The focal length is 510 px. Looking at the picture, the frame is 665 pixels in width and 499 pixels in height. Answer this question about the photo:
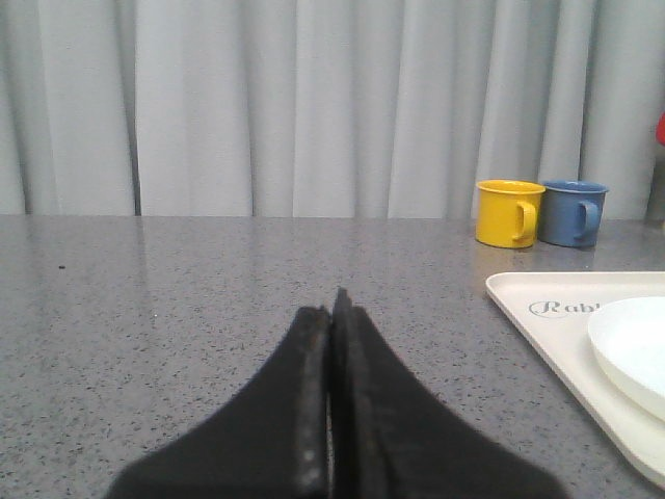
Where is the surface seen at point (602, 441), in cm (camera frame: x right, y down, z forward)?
(13.9, 11.1, 26.7)

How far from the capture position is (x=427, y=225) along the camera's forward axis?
0.697 m

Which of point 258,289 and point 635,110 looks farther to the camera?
point 635,110

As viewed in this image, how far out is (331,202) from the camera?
717mm

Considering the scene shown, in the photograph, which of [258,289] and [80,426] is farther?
[258,289]

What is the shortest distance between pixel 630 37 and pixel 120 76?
0.669 metres

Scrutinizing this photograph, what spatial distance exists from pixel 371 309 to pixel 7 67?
0.580 metres

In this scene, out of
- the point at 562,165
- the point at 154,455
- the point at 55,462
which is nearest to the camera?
the point at 154,455

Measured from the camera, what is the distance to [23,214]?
711 millimetres

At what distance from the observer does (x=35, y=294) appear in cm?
44.4

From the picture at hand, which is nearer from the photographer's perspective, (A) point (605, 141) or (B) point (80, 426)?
(B) point (80, 426)

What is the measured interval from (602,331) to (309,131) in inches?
17.44

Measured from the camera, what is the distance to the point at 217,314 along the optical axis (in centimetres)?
41.0

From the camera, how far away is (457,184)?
0.731 meters

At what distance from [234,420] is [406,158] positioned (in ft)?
2.134

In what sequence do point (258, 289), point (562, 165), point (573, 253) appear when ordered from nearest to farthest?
point (258, 289) → point (573, 253) → point (562, 165)

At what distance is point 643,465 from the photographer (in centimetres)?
23.6

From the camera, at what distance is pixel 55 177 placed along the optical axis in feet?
2.262

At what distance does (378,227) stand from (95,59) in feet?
1.379

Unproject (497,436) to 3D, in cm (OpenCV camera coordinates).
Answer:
(8.6, 11.0, 27.0)

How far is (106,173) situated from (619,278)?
622mm

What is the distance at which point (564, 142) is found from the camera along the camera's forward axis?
2.307 feet

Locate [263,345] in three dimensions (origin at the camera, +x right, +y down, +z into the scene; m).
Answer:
(-0.049, 0.084, 0.359)
